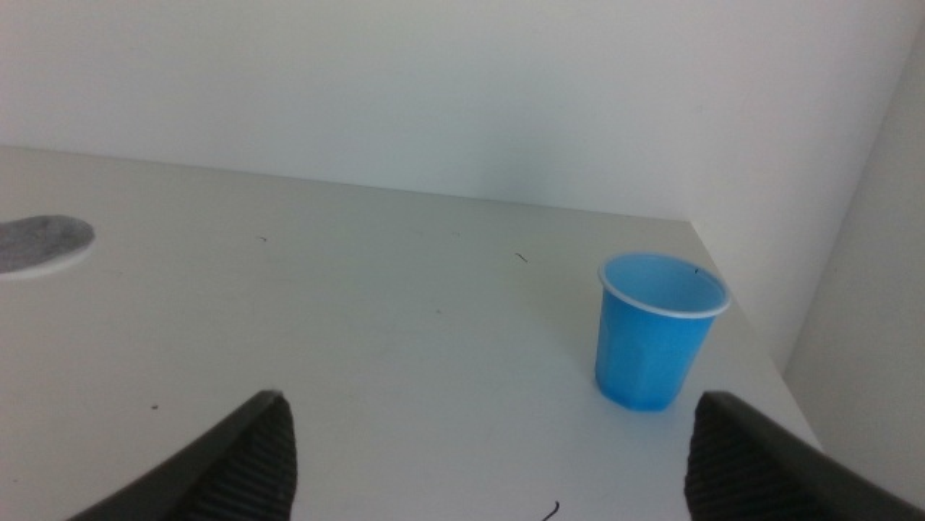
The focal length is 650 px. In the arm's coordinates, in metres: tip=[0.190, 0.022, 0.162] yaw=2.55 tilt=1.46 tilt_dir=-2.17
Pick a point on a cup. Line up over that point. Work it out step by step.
Cup: at (646, 369)
Spot straight below the gripper: below the picture
Offset right in the picture ≈ 0.105 m
Offset up in the picture ≈ 0.207 m
Picture right, in the arm's axes = (cos(yaw), sin(yaw)) = (cos(2.55), sin(2.55)) = (-0.830, 0.558)
Picture up, in the arm's axes = (-sin(yaw), cos(yaw)) = (-0.558, -0.830)
Move = offset right × picture right + offset up × picture up = 0.105 × (-0.830, 0.558) + 0.207 × (-0.558, -0.830) = (-0.203, -0.113) m
Goal = tip + move = (0.190, 0.022) + (-0.203, -0.113) = (-0.013, -0.091) m
Distance to move = √((-0.203)² + (-0.113)²) = 0.232 m
Lined up before the move (within 0.02 m)? 0.232 ≥ 0.02, so no
